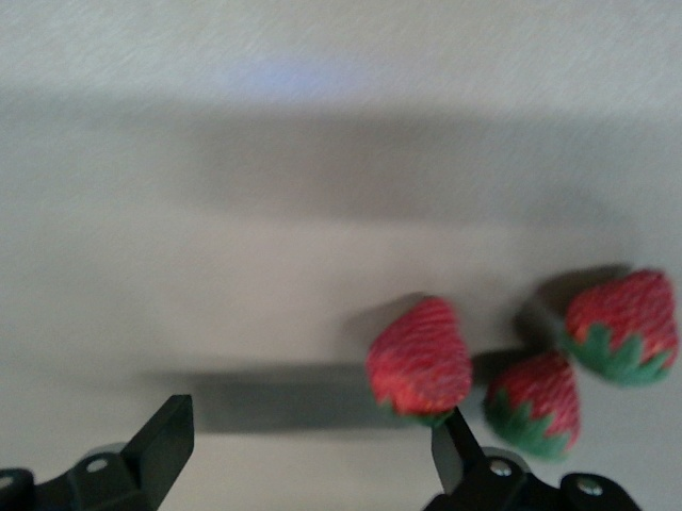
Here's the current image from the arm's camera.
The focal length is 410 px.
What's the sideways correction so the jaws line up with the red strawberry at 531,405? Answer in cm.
right 7.3
